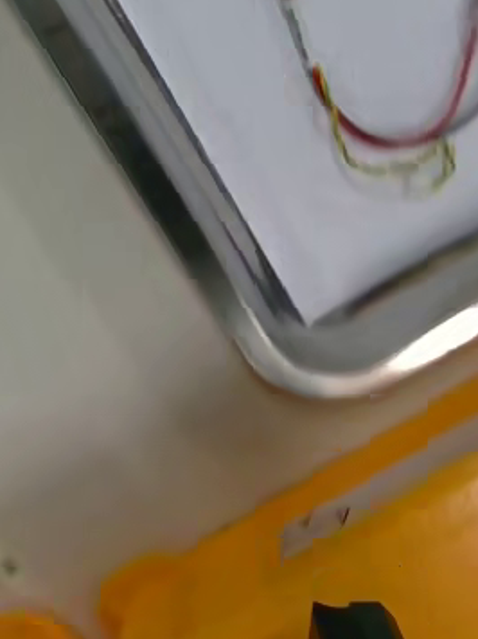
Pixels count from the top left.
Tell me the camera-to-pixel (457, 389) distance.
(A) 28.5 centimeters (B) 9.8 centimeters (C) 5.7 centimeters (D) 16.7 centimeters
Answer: A
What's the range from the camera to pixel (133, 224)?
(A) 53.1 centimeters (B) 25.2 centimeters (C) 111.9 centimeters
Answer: B
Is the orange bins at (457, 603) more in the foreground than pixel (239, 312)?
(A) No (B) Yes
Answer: A
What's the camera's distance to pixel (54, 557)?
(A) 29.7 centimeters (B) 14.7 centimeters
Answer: A
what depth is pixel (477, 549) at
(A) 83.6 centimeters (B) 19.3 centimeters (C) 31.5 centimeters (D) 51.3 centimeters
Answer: C
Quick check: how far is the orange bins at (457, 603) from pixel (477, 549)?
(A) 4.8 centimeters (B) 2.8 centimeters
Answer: B
